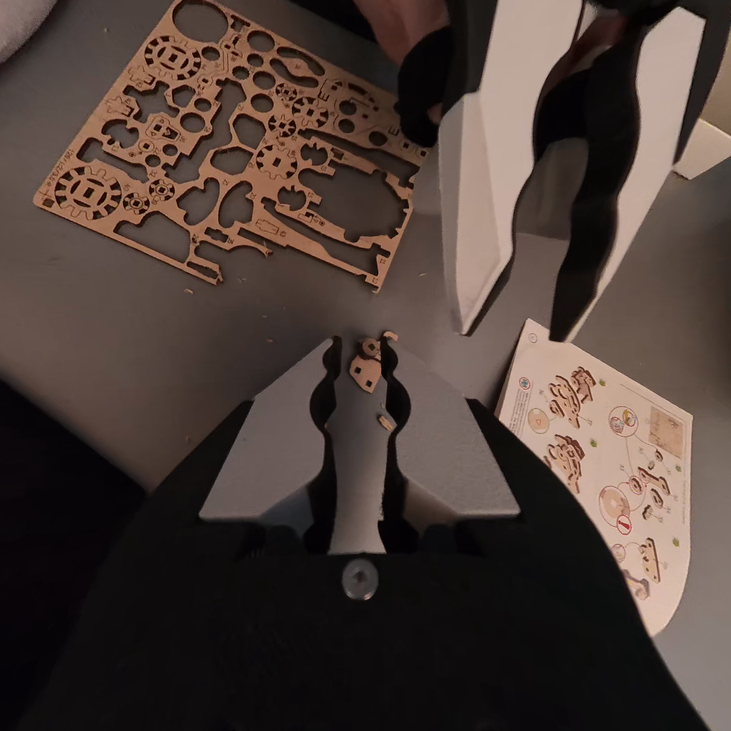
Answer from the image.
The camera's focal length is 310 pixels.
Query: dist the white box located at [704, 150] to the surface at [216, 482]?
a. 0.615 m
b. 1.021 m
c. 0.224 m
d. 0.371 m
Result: d
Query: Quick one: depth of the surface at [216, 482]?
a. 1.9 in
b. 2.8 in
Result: b
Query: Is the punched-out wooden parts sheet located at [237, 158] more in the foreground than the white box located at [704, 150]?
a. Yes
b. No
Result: a
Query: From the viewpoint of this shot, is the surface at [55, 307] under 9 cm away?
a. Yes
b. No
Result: b
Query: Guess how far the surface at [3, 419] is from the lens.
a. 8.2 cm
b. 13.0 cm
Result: b
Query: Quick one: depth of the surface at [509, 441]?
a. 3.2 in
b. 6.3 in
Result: a
